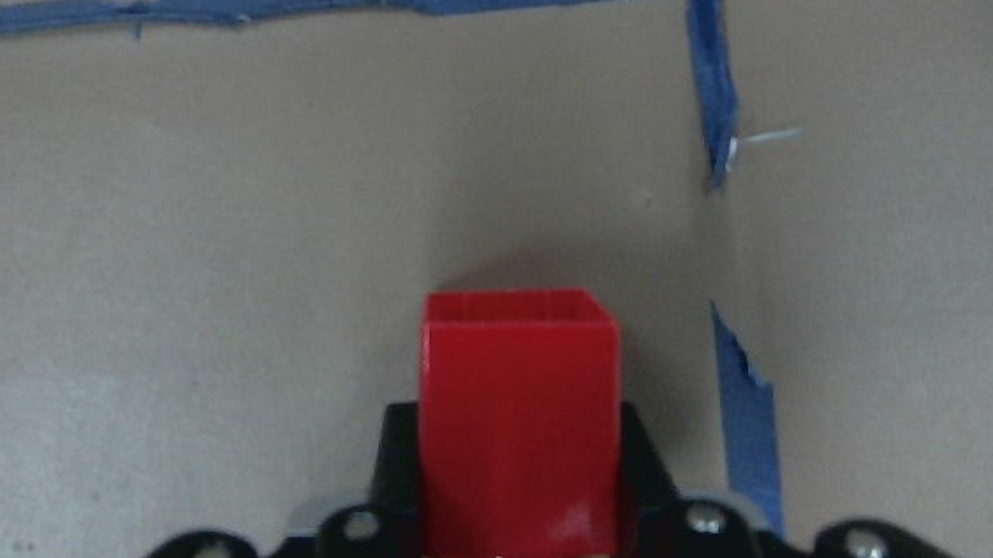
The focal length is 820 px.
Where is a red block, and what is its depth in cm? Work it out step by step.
Position in the image: (522, 386)
Opposite edges: (419, 433), (618, 433)
Span in the image = 618 − 419 = 199 px
Actual span ≈ 3.1 cm
Distance from the camera = focal length × actual span ÷ span in the image = 820 × 3.1 ÷ 199 = 12.8 cm
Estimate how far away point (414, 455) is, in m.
0.136
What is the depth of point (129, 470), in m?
0.164
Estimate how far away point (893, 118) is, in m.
0.159
